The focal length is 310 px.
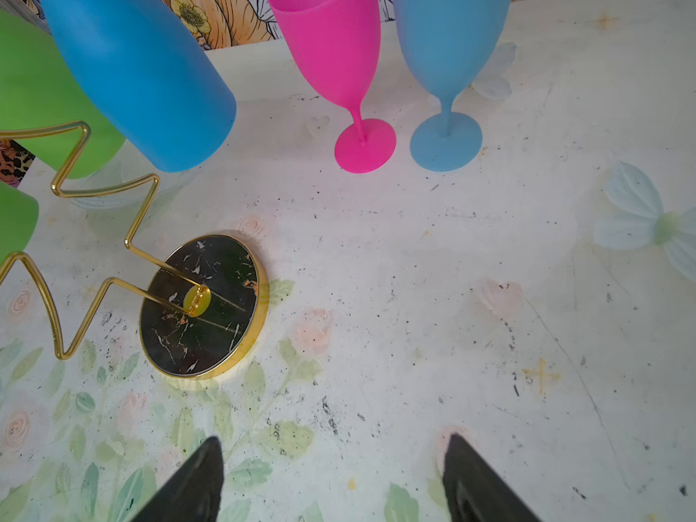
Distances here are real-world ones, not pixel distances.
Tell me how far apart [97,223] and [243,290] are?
0.318 m

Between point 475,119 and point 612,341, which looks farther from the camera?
point 475,119

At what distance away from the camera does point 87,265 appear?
42.9 centimetres

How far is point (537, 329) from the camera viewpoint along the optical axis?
26.1cm

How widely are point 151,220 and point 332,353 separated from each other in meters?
0.328

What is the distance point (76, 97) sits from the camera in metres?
0.226

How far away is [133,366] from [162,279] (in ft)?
0.327

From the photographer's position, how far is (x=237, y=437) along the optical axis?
28.4 cm

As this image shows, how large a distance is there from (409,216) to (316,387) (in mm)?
186

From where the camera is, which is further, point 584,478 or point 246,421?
point 246,421

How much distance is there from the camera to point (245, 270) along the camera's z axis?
32.9 centimetres

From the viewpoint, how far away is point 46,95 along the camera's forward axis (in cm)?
21.3

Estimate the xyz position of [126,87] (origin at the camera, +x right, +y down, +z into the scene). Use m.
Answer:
(-0.130, -0.095, 0.179)

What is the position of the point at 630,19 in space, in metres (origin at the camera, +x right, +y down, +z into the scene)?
(0.297, -0.238, 0.355)

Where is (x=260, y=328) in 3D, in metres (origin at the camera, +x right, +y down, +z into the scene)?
(-0.093, 0.067, 0.318)

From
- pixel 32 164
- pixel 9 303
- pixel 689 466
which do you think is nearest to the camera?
pixel 689 466

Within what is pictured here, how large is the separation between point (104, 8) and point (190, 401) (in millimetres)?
304

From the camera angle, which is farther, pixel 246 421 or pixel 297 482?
pixel 246 421

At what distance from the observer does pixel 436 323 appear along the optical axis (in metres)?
0.281

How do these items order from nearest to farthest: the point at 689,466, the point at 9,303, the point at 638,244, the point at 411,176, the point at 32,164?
the point at 689,466 → the point at 638,244 → the point at 411,176 → the point at 9,303 → the point at 32,164

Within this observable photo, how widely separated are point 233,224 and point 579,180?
370 mm

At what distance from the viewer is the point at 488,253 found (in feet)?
0.967

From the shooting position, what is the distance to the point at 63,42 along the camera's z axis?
0.168m
